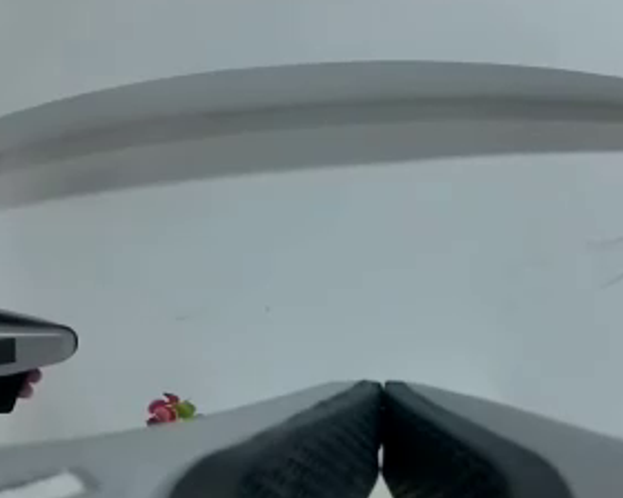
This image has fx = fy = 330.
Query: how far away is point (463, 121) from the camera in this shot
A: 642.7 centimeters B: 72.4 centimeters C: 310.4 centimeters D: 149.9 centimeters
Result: B
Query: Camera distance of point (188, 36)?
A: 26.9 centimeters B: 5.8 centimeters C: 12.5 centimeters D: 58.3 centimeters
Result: D
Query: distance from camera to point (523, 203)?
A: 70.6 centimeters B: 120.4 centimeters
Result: A
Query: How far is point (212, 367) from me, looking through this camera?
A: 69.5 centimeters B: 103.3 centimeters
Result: A
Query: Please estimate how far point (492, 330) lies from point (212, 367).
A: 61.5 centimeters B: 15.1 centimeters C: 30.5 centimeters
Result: A
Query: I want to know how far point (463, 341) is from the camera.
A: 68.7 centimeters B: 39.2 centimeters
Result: A
